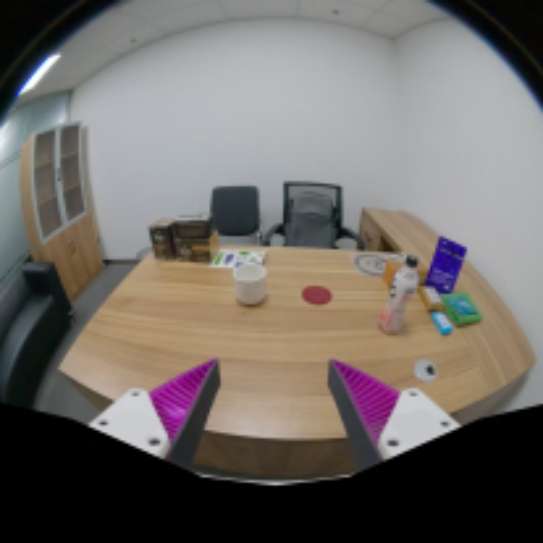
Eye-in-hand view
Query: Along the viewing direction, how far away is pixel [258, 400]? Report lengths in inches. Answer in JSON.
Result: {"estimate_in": 15.5}
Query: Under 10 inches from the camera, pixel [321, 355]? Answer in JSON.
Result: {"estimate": false}
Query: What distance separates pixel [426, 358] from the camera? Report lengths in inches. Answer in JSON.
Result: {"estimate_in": 17.5}
